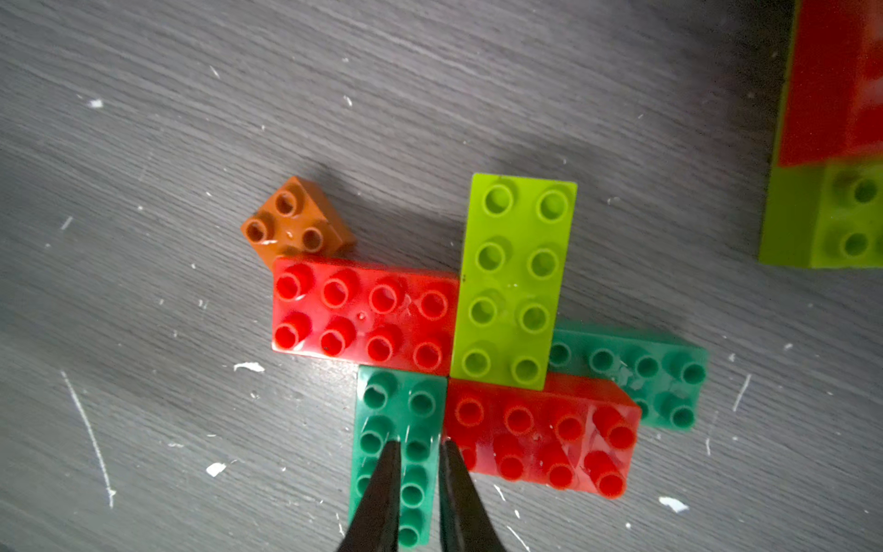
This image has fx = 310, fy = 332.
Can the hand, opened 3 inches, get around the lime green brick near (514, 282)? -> yes
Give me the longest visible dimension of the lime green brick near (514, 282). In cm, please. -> roughly 6.0 centimeters
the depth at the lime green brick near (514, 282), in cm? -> roughly 9.5 centimeters
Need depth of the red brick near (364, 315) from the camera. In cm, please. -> roughly 10.8 centimeters
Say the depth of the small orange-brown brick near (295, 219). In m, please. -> roughly 0.123 meters
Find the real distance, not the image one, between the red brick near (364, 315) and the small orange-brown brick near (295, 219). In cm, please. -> roughly 4.8 centimeters
